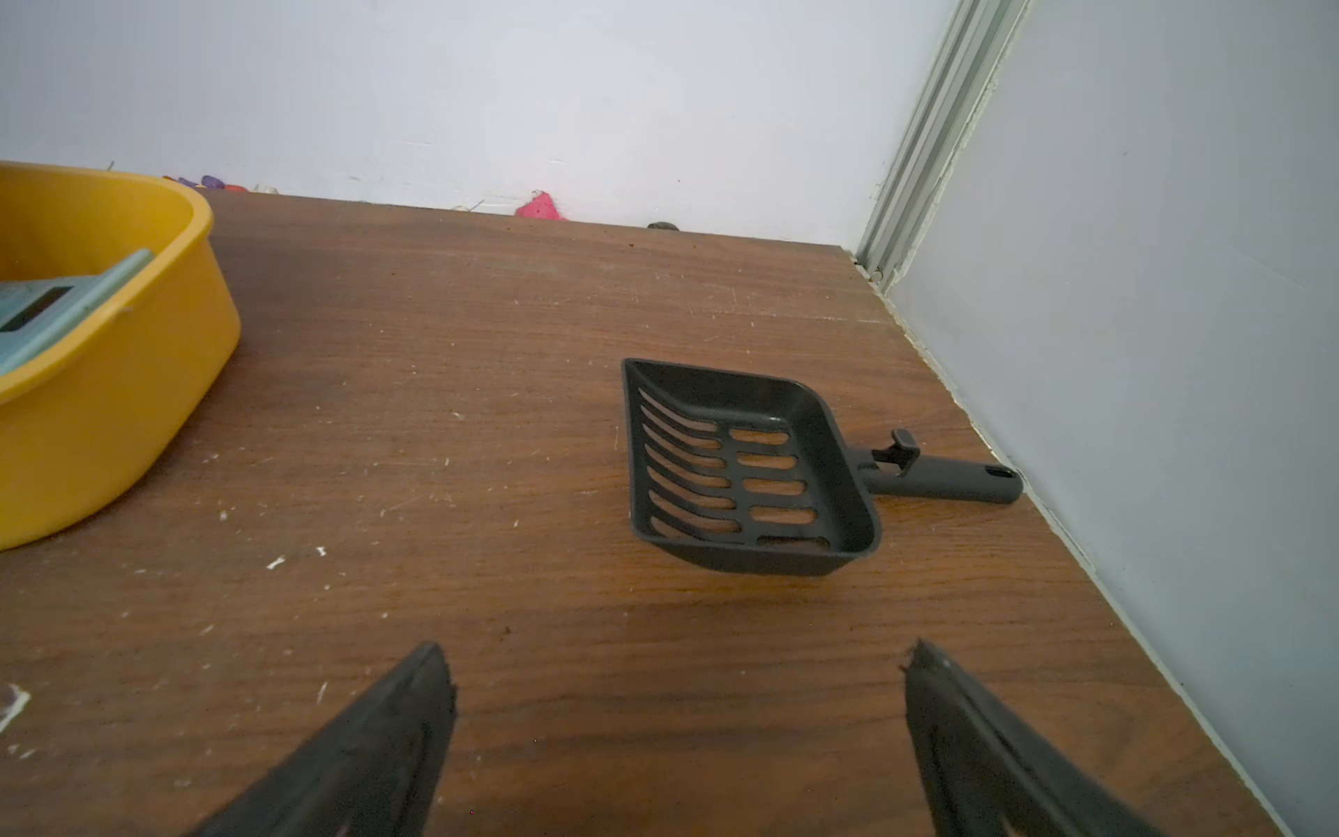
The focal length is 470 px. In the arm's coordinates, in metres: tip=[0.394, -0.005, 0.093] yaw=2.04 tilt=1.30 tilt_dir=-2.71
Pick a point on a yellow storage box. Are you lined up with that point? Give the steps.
Yellow storage box: at (174, 329)
Where the gripper would land if it went straight down: (634, 782)
Error right in the image ≈ -0.203 m
Error up in the image ≈ 0.124 m
Image right, in the arm's axes = (cos(yaw), sin(yaw)) = (cos(2.04), sin(2.04)) = (-0.452, 0.892)
Image up, in the arm's axes = (-sin(yaw), cos(yaw)) = (-0.892, -0.452)
Move = error right × image right + error up × image up = -0.203 × (-0.452, 0.892) + 0.124 × (-0.892, -0.452) = (-0.019, -0.237) m
Goal = tip + move = (0.394, -0.005) + (-0.019, -0.237) = (0.375, -0.242) m
Distance to move = √((-0.019)² + (-0.237)²) = 0.238 m
Lined up (within 0.02 m)? 0.238 ≥ 0.02, so no
